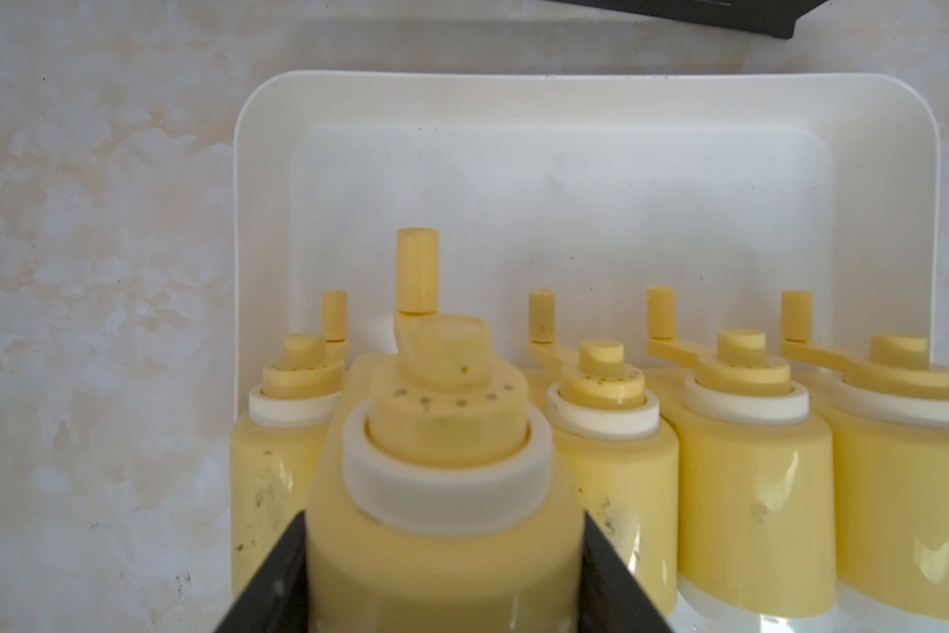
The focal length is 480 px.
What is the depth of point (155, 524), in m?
0.229
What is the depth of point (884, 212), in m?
0.196
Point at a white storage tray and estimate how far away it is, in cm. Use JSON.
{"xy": [592, 187], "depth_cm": 22.0}
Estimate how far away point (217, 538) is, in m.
0.229
